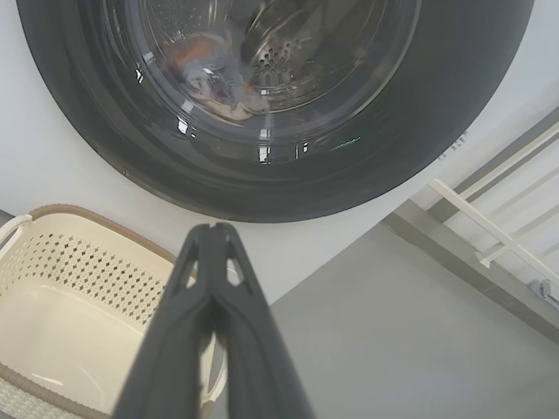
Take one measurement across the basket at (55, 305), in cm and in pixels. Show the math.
Physical size ≈ 23.6 cm
Opposite edges: (9, 414), (95, 214)
Size in the image = sqrt((95 - 9)^2 + (414 - 214)^2) = 218 px
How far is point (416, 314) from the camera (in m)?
1.164
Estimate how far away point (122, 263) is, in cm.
54.2
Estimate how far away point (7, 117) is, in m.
0.460
